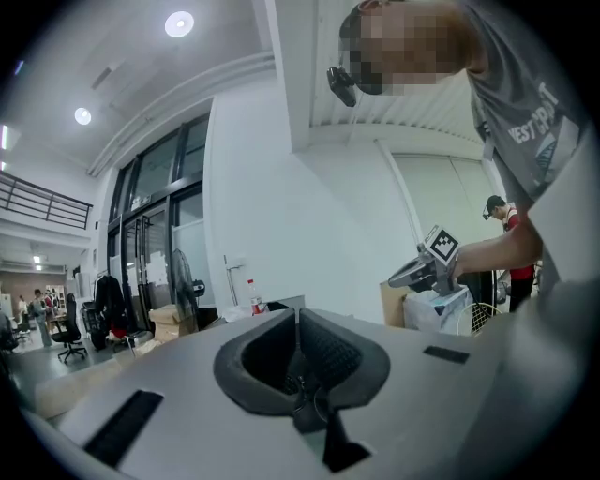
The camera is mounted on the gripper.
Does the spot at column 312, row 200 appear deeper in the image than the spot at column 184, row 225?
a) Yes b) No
b
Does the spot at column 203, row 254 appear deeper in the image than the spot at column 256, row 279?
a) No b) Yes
b
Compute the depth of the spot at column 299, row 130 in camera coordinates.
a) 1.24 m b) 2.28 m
a
